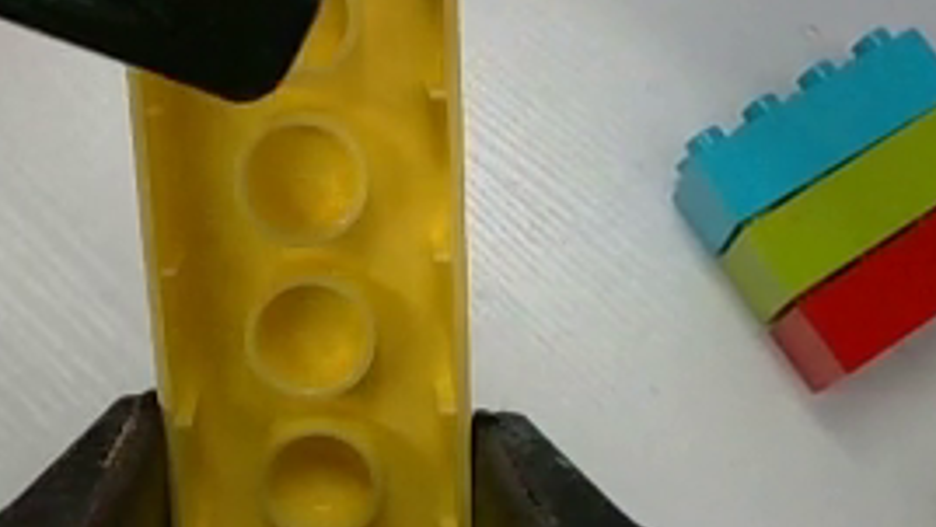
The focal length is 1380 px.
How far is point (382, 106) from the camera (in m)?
0.130
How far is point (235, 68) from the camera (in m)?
0.108
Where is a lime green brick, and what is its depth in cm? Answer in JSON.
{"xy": [927, 162], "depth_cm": 31.3}
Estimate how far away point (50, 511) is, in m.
0.110
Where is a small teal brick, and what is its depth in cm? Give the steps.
Pixel: (794, 141)
Opposite edges: (681, 212), (931, 46)
Size in the image = √((931 - 681)² + (212 - 46)²) = 300 px
Actual size ≈ 6.9 cm
Distance = focal length × actual size / size in the image = 1380 × 6.9 / 300 = 31.7 cm
